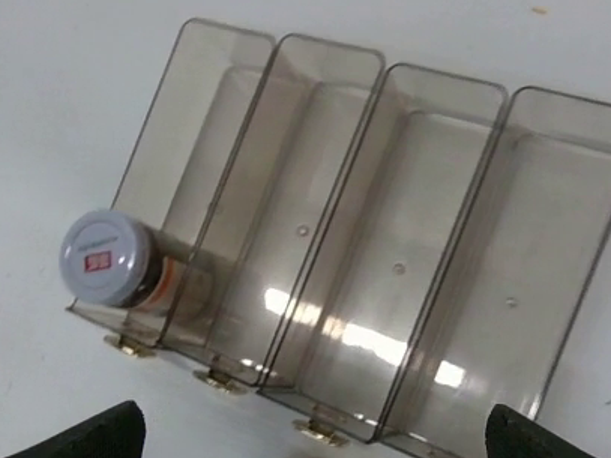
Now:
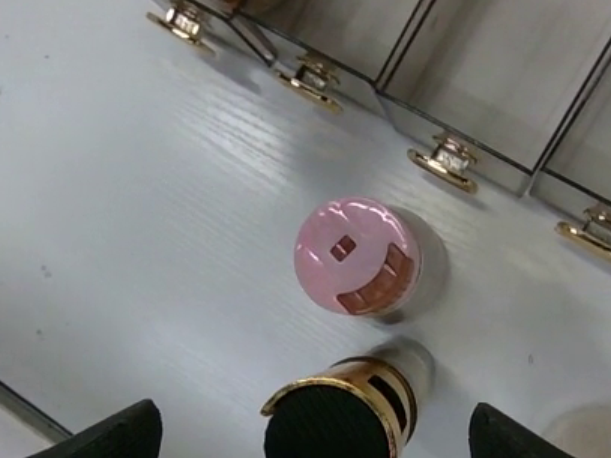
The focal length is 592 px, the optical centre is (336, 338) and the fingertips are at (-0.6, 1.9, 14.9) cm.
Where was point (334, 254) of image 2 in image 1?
out of view
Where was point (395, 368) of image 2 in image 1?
out of view
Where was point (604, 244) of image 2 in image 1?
out of view
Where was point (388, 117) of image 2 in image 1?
[278, 395]
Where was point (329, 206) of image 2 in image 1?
out of view
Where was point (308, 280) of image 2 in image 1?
out of view
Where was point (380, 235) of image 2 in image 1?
out of view
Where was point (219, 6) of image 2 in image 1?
[147, 341]
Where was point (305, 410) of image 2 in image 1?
out of view
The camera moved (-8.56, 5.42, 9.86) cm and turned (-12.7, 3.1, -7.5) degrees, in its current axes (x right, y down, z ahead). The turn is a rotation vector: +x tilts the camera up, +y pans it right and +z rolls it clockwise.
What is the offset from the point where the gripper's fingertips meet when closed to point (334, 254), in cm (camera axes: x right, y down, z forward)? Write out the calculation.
Same point in image 1: out of view, so can't triangulate
Depth by eye ≈ 22.9 cm
Right of the camera = (x − centre x) × depth ÷ focal length = (334 − 336) × 22.9 ÷ 592 = -0.1 cm
Down from the camera = (y − centre y) × depth ÷ focal length = (254 − 338) × 22.9 ÷ 592 = -3.2 cm
From the fingertips = (right, down, depth) − fingertips = (-0.1, -3.2, 22.9) − (-0.6, 1.9, 14.9) = (0.5, -5.1, 8.0) cm
Between the fingers? no
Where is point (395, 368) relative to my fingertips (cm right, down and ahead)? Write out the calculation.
Same point in image 1: out of view, so can't triangulate
Depth by eye ≈ 23.0 cm
Right of the camera = (x − centre x) × depth ÷ focal length = (395 − 336) × 23.0 ÷ 592 = 2.3 cm
Down from the camera = (y − centre y) × depth ÷ focal length = (368 − 338) × 23.0 ÷ 592 = 1.2 cm
From the fingertips = (right, down, depth) − fingertips = (2.3, 1.2, 23.0) − (-0.6, 1.9, 14.9) = (2.9, -0.7, 8.1) cm
Between the fingers? no
